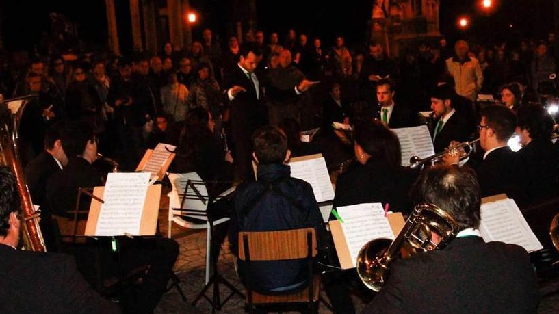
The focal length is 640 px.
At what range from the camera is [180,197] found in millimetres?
5547

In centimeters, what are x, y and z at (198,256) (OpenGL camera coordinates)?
(-81, -99, -640)

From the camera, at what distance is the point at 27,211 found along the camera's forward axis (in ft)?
11.5

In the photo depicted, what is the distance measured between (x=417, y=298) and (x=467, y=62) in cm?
918

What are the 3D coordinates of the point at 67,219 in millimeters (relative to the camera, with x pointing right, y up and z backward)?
(-1431, -425, -4316)

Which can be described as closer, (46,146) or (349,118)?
(46,146)

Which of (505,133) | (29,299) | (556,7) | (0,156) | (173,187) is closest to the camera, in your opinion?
(29,299)

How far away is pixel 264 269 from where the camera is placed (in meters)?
3.97

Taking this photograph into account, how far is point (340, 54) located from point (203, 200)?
361 inches

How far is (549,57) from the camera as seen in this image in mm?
11865

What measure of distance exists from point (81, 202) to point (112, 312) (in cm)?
231

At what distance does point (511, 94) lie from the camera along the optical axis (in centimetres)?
733

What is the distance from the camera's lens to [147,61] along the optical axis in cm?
1046

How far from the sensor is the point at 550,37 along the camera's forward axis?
16668 millimetres

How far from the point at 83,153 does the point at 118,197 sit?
0.94 m

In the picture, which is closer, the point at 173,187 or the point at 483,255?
the point at 483,255

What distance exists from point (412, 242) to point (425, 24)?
16.4m

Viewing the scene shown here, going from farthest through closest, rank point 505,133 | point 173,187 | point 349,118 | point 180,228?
point 349,118 → point 180,228 → point 173,187 → point 505,133

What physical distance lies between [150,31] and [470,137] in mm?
16689

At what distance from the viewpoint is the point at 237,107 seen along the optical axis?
8536 millimetres

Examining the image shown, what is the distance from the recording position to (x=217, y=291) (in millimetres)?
4919

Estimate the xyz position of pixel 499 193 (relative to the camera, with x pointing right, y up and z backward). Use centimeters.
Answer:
(153, -25, -444)

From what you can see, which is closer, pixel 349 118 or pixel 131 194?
pixel 131 194
